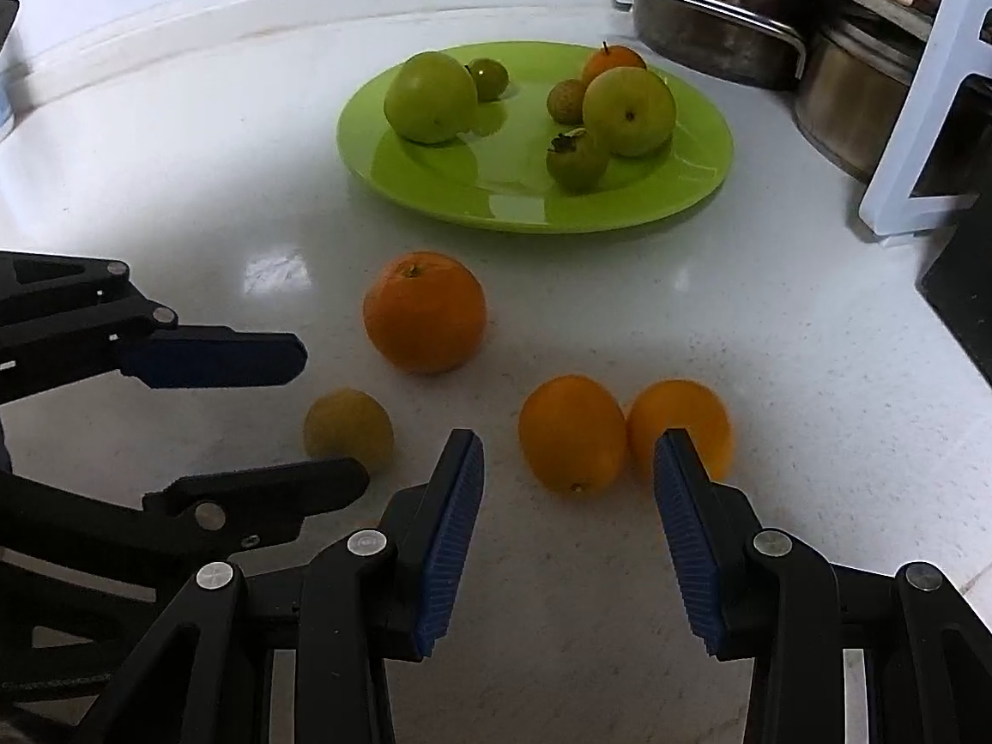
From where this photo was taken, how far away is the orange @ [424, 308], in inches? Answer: 6.3 in
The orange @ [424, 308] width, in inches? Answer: 1.6 in
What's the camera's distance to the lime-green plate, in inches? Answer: 10.0 in
